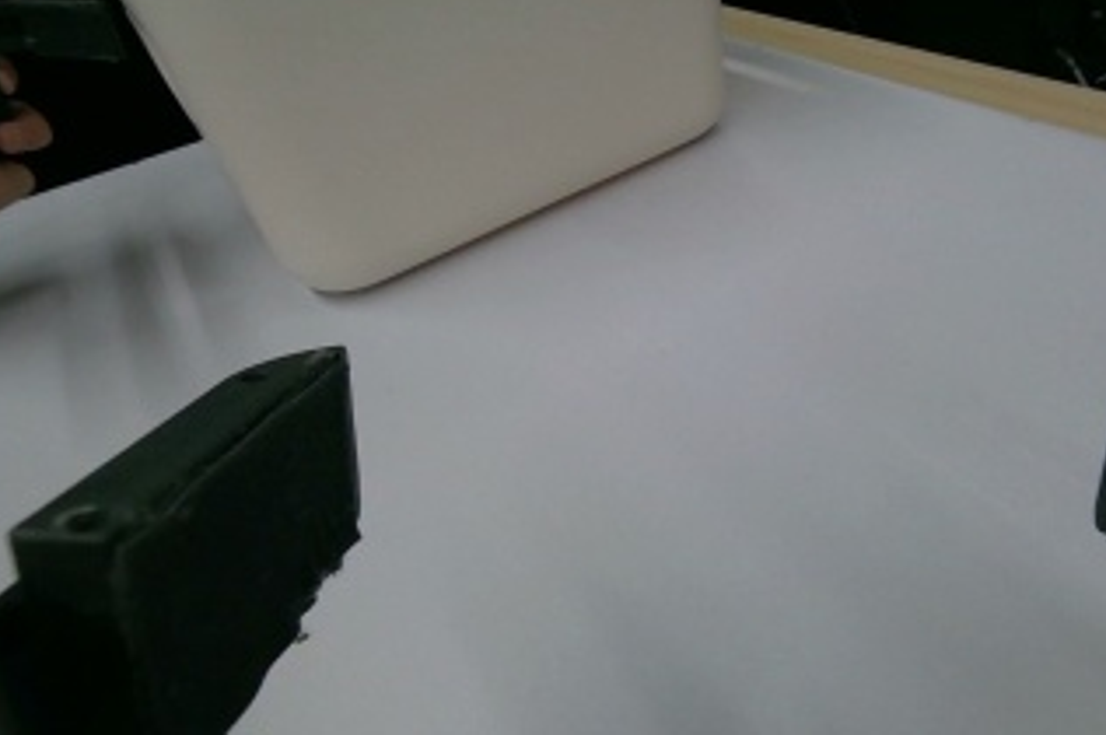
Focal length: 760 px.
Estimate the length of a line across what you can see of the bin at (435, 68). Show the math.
Physical size ≈ 24.6 cm
Edge pixels: (173, 94), (722, 94)
Size in the image = 722 - 173 = 549 px
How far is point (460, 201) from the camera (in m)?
0.338
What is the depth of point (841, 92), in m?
0.435
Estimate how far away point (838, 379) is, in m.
0.256
